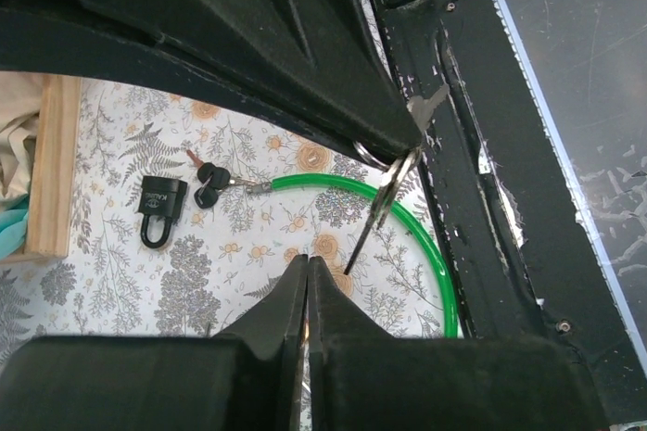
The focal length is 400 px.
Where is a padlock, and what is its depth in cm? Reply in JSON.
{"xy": [163, 190], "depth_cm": 48.4}
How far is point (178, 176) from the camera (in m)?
0.51
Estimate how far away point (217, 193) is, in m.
0.49
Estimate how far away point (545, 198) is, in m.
0.38
